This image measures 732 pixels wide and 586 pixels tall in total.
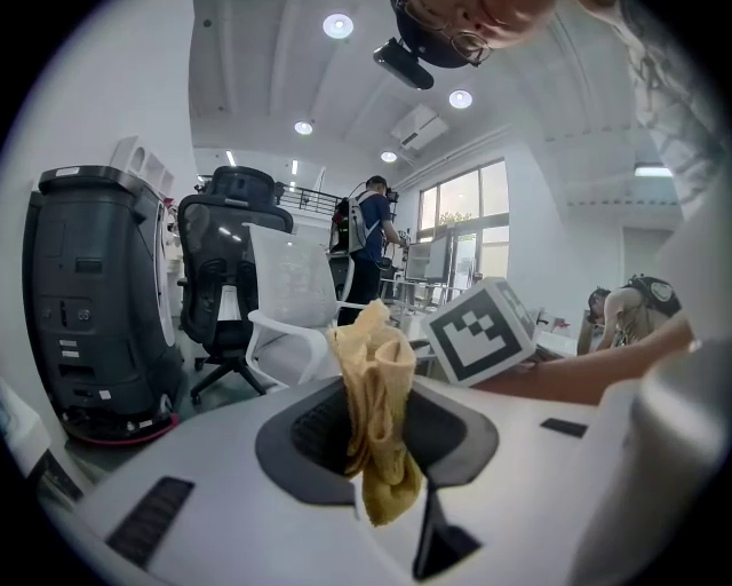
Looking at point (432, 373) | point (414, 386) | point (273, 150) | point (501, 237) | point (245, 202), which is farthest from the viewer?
point (273, 150)

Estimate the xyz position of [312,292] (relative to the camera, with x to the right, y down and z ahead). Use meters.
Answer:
(-0.263, 0.000, 0.790)

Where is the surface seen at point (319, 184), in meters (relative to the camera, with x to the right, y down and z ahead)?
(-1.645, -3.603, 5.132)

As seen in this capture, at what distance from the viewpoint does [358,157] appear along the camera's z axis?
4835 mm

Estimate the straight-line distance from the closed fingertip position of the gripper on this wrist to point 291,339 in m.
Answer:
0.644

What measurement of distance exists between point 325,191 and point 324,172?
0.639 meters

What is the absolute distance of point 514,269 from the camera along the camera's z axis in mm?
2897

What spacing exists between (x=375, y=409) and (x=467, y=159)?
572.6 centimetres

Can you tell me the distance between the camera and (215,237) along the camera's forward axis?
0.550 meters

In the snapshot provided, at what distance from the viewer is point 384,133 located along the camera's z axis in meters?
3.943

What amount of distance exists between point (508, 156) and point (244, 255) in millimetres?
5267

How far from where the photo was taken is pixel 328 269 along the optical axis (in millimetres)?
897

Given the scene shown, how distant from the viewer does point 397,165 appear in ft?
17.307

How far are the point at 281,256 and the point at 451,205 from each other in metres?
5.164

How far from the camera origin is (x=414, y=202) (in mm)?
5335

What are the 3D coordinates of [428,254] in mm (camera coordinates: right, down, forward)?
(625, -398, 1747)

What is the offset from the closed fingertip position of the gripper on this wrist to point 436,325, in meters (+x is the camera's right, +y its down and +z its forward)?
(0.045, -0.027, 0.019)

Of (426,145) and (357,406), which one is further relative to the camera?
(426,145)

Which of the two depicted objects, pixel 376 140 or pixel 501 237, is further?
pixel 376 140

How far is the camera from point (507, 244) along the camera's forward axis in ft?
10.416

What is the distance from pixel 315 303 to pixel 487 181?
5.048 m

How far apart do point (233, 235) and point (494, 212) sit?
4790 mm

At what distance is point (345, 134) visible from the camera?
4036 mm

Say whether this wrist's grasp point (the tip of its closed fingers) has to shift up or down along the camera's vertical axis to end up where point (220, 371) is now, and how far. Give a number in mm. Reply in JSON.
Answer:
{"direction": "down", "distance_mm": 395}

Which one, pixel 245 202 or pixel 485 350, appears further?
pixel 245 202

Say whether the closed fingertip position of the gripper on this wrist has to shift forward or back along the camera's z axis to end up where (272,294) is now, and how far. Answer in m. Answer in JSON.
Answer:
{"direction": "forward", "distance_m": 0.461}

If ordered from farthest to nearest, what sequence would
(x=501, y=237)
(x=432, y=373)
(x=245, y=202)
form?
(x=501, y=237) → (x=245, y=202) → (x=432, y=373)
